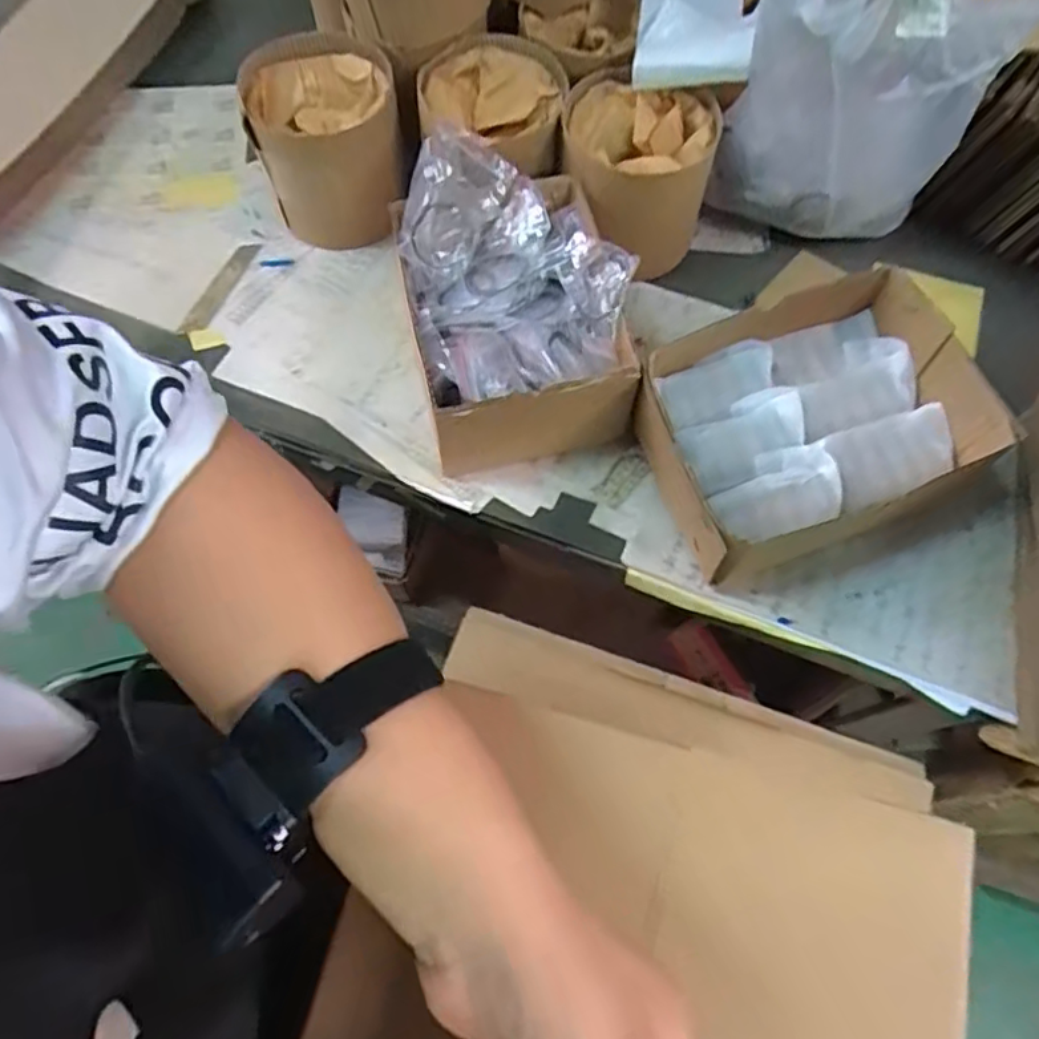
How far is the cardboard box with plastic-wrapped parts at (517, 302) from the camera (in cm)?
55.2
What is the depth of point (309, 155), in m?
0.575
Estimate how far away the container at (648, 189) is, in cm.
59.9
